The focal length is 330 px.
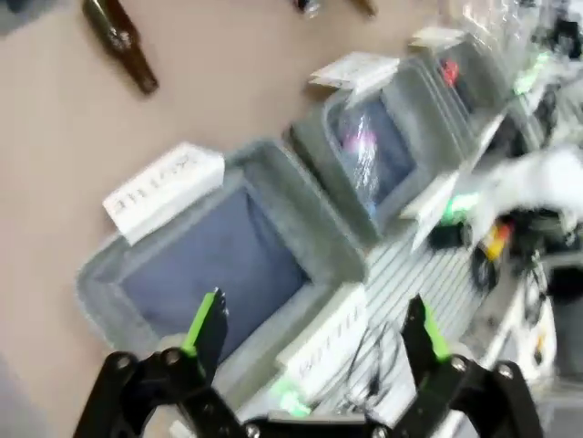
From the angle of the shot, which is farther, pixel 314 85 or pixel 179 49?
pixel 314 85

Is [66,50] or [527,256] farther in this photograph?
[527,256]

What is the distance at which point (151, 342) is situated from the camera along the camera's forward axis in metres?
0.36

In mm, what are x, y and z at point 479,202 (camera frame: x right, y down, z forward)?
(524, -60, 817)

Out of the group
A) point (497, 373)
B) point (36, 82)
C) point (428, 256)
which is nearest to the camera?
point (497, 373)

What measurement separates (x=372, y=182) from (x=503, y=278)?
763 millimetres

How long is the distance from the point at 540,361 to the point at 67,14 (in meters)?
1.67

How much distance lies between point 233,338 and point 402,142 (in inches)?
18.47

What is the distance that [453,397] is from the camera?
0.08 metres

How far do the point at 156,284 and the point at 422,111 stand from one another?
1.771 ft

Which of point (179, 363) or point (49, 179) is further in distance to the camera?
point (49, 179)

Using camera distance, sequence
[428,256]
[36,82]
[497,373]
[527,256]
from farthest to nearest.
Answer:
[527,256], [428,256], [36,82], [497,373]

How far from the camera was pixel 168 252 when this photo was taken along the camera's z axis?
0.39 metres

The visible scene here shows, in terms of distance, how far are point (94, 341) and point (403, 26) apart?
886mm

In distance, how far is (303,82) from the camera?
524mm

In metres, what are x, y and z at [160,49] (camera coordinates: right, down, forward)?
(-0.192, -0.255, 0.413)

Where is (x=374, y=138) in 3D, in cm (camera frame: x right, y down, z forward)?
(15.2, -15.5, 57.5)

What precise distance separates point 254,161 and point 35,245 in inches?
11.96

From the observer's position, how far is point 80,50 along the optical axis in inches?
14.01

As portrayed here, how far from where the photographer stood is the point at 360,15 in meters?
0.61

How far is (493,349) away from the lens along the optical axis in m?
0.80

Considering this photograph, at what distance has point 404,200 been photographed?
57.0cm

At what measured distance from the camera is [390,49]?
64.6 centimetres
